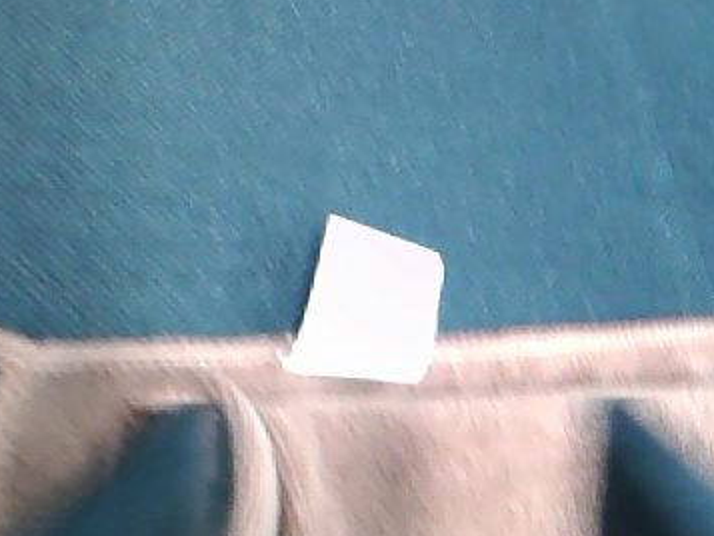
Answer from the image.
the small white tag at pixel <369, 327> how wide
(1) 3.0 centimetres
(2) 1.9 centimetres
1
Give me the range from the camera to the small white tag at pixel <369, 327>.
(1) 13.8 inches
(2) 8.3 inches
2
